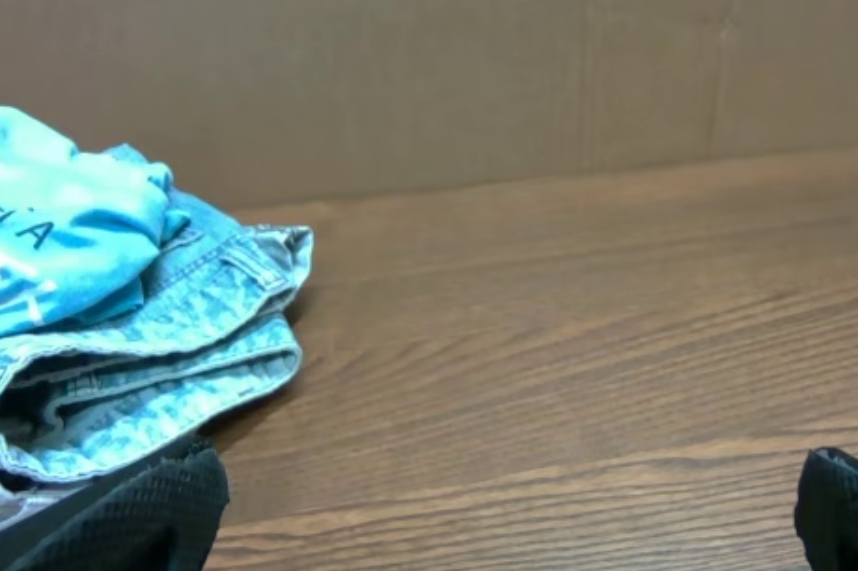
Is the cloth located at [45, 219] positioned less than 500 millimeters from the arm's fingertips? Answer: yes
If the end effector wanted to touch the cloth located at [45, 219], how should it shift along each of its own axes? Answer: left by 229 millimeters, down by 41 millimeters, forward by 200 millimeters
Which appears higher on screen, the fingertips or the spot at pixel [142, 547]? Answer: the fingertips
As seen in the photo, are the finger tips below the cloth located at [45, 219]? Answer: yes
